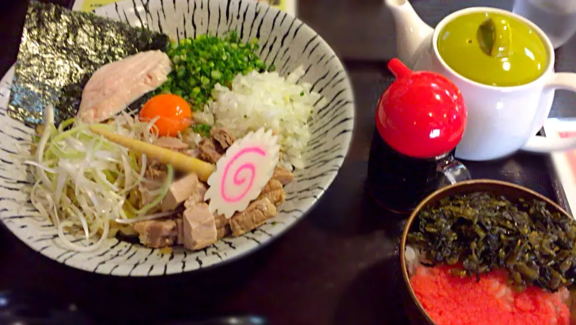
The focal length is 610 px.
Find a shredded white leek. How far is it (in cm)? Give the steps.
Pixel: (89, 179)
Opposite edges: (84, 125), (96, 249)
Span in the image = sqrt((96 - 84)^2 + (249 - 125)^2) = 125 px
Actual span: about 8.2 cm
Distance = focal length * actual span / span in the image = 610 * 8.2 / 125 = 40.0 cm
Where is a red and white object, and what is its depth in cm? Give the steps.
Pixel: (242, 172)
Opposite edges: (213, 212), (271, 130)
Span in the image = sqrt((271 - 213)^2 + (212 - 130)^2) = 100 px
Actual span: about 6.3 cm
Distance = focal length * actual span / span in the image = 610 * 6.3 / 100 = 38.4 cm
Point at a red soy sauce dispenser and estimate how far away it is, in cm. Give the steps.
Pixel: (415, 139)
Opposite edges: (399, 212), (429, 72)
Span in the image = sqrt((429 - 399)^2 + (212 - 72)^2) = 143 px
Actual span: about 8.3 cm
Distance = focal length * actual span / span in the image = 610 * 8.3 / 143 = 35.4 cm
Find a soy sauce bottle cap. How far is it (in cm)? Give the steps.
Pixel: (420, 113)
Opposite edges: (388, 63), (449, 151)
Span in the image = sqrt((449 - 388)^2 + (151 - 63)^2) = 107 px
Actual span: about 6.1 cm
Distance = focal length * actual span / span in the image = 610 * 6.1 / 107 = 34.8 cm
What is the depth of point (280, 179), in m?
0.41
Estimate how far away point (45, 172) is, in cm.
39.8
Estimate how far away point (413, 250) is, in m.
0.34
